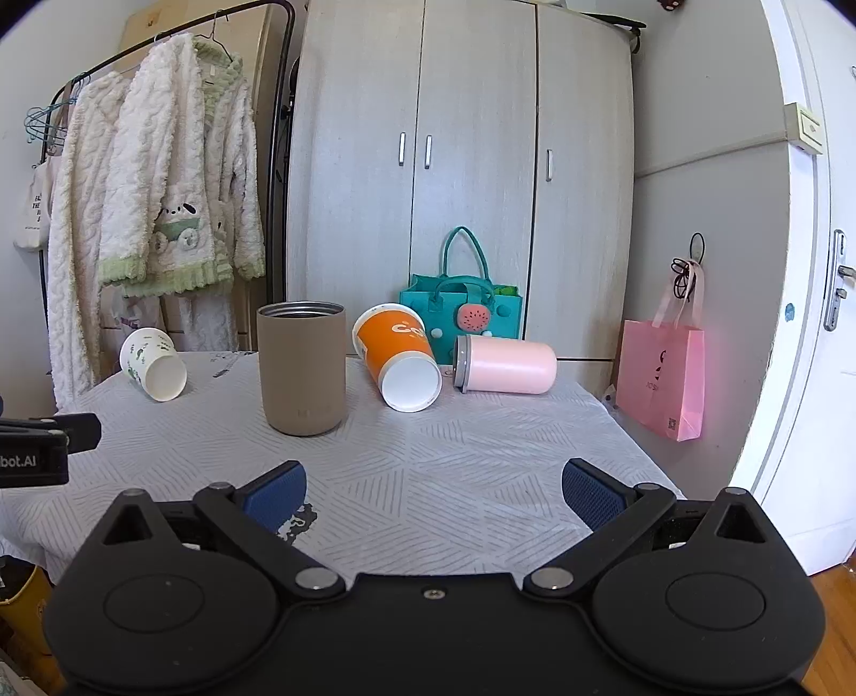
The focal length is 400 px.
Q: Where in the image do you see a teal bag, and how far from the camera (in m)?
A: (460, 315), 0.927 metres
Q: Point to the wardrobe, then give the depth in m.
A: (428, 160), 1.001 metres
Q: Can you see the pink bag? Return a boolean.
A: true
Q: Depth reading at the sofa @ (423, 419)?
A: The camera can't see the sofa from here.
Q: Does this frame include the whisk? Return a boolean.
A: false
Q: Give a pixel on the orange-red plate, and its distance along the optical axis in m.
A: I don't see an orange-red plate.
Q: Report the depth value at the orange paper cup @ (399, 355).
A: 0.372 metres
